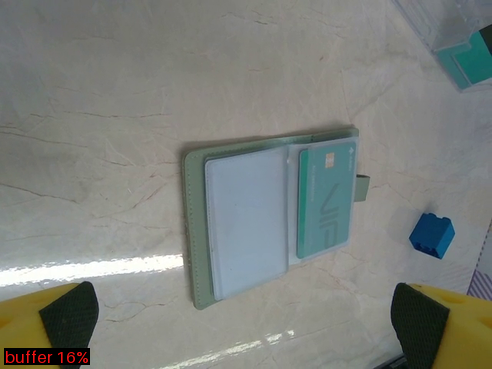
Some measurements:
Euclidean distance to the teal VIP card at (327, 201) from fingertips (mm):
155
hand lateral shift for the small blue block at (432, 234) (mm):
right: 224
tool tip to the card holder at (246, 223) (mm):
105
